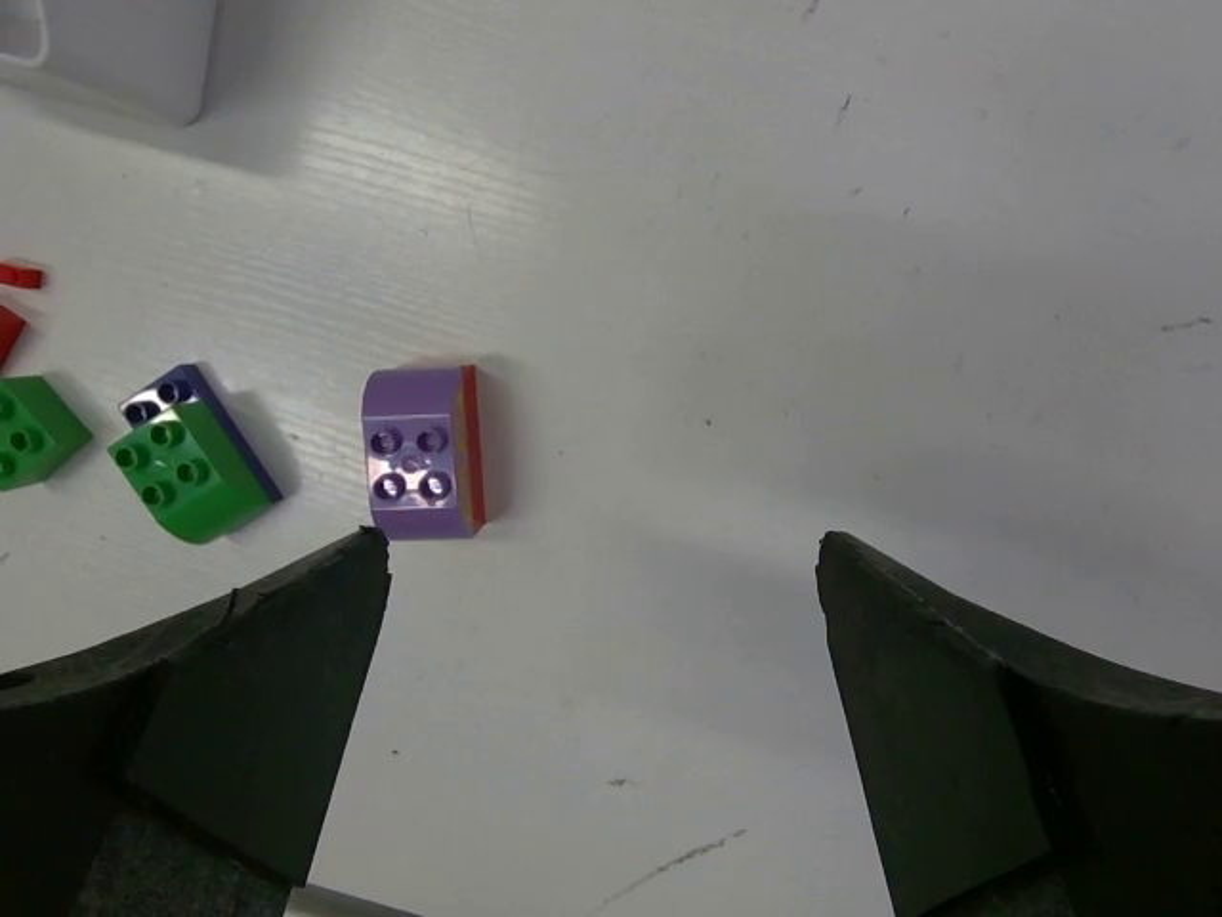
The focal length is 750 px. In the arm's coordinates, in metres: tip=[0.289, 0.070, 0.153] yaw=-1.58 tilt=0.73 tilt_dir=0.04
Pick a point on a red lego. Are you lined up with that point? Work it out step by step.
Red lego: pixel (10, 323)
Going straight down, the gripper lands at: (634, 447)
Offset right in the picture ≈ -0.241 m
Offset up in the picture ≈ 0.048 m
Picture right, in the arm's axes = (cos(yaw), sin(yaw)) = (cos(-1.58), sin(-1.58)) = (-0.009, -1.000)
Picture up, in the arm's axes = (-sin(yaw), cos(yaw)) = (1.000, -0.009)
Move = offset right × picture right + offset up × picture up = -0.241 × (-0.009, -1.000) + 0.048 × (1.000, -0.009) = (0.050, 0.241) m
Target = tip + move = (0.289, 0.070) + (0.050, 0.241) = (0.339, 0.311) m
Distance to move = √(0.050² + 0.241²) = 0.246 m
Lined up (within 0.02 m)? 0.246 ≥ 0.02, so no
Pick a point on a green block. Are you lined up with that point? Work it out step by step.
Green block: pixel (41, 428)
Going straight down, the gripper lands at: (634, 447)
Offset right in the picture ≈ -0.224 m
Offset up in the picture ≈ 0.008 m
Picture right, in the arm's axes = (cos(yaw), sin(yaw)) = (cos(-1.58), sin(-1.58)) = (-0.009, -1.000)
Picture up, in the arm's axes = (-sin(yaw), cos(yaw)) = (1.000, -0.009)
Move = offset right × picture right + offset up × picture up = -0.224 × (-0.009, -1.000) + 0.008 × (1.000, -0.009) = (0.010, 0.224) m
Target = tip + move = (0.289, 0.070) + (0.010, 0.224) = (0.299, 0.294) m
Distance to move = √(0.010² + 0.224²) = 0.224 m
Lined up (within 0.02 m)? 0.224 ≥ 0.02, so no
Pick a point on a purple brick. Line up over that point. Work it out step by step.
Purple brick: pixel (417, 411)
Going straight down, the gripper lands at: (634, 447)
Offset right in the picture ≈ -0.071 m
Offset up in the picture ≈ 0.017 m
Picture right, in the arm's axes = (cos(yaw), sin(yaw)) = (cos(-1.58), sin(-1.58)) = (-0.009, -1.000)
Picture up, in the arm's axes = (-sin(yaw), cos(yaw)) = (1.000, -0.009)
Move = offset right × picture right + offset up × picture up = -0.071 × (-0.009, -1.000) + 0.017 × (1.000, -0.009) = (0.018, 0.071) m
Target = tip + move = (0.289, 0.070) + (0.018, 0.071) = (0.307, 0.141) m
Distance to move = √(0.018² + 0.071²) = 0.073 m
Lined up to begin with (within 0.02 m)? 0.073 ≥ 0.02, so no
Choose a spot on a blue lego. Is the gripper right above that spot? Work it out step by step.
Blue lego: pixel (184, 386)
Going straight down, the gripper lands at: (634, 447)
Offset right in the picture ≈ -0.172 m
Offset up in the picture ≈ 0.023 m
Picture right, in the arm's axes = (cos(yaw), sin(yaw)) = (cos(-1.58), sin(-1.58)) = (-0.009, -1.000)
Picture up, in the arm's axes = (-sin(yaw), cos(yaw)) = (1.000, -0.009)
Move = offset right × picture right + offset up × picture up = -0.172 × (-0.009, -1.000) + 0.023 × (1.000, -0.009) = (0.025, 0.172) m
Target = tip + move = (0.289, 0.070) + (0.025, 0.172) = (0.314, 0.242) m
Distance to move = √(0.025² + 0.172²) = 0.174 m
Lined up (within 0.02 m)? 0.174 ≥ 0.02, so no
